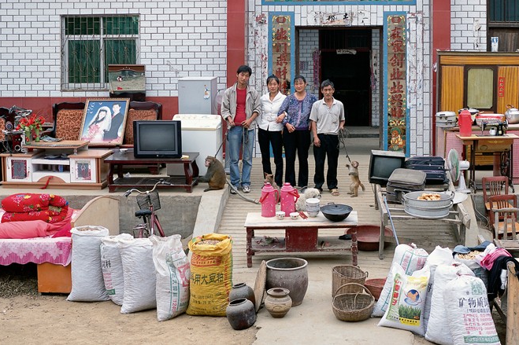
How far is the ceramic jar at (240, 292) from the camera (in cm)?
759.0
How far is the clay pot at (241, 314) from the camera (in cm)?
728.1
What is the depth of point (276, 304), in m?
7.523
